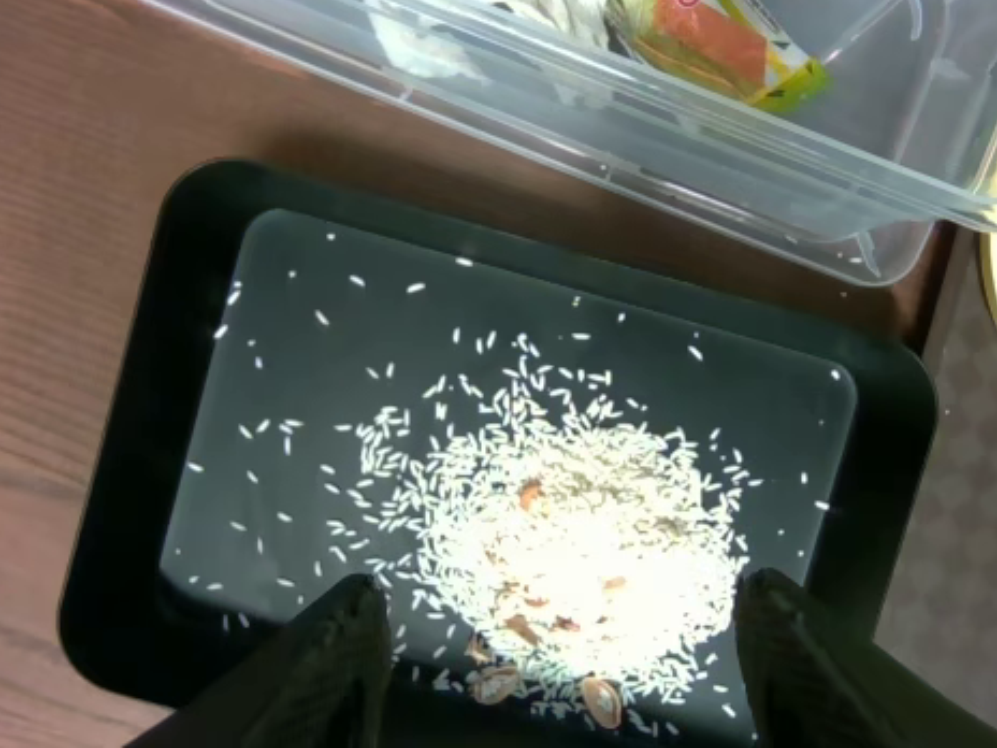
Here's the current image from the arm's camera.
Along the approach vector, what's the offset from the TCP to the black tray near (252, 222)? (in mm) 192 millimetres
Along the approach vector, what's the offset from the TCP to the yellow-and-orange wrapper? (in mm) 210 millimetres
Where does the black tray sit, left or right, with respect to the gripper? left
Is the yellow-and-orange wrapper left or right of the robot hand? right
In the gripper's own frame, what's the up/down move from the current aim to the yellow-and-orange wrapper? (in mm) up: 73 millimetres
